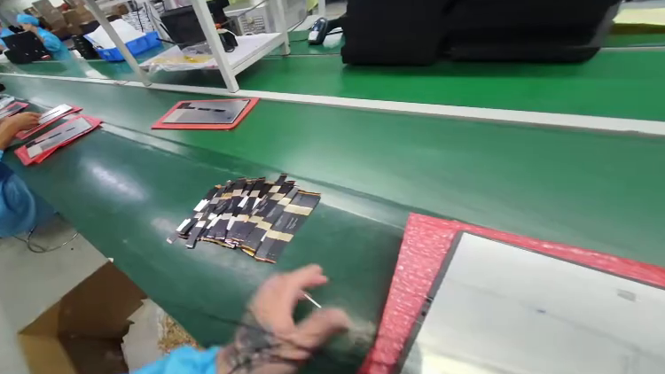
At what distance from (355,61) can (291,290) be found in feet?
2.65

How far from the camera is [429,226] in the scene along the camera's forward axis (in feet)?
1.33

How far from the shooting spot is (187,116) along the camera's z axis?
70.1 cm

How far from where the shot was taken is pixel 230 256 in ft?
1.31

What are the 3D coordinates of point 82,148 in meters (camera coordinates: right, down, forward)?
(-0.714, -0.145, 0.616)

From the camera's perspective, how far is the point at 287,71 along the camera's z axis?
1009mm

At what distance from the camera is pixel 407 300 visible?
0.34m

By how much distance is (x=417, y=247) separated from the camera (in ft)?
1.26

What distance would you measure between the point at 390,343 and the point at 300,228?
0.19 m

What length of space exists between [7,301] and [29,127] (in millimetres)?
1019

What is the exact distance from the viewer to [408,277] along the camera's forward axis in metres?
0.36

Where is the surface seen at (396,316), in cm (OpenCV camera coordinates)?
(5.3, 16.6, 33.4)

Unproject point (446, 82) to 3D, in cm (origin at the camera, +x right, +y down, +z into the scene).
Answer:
(24.0, -31.9, 75.6)

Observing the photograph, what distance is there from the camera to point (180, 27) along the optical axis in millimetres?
788

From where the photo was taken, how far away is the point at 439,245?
39.0cm
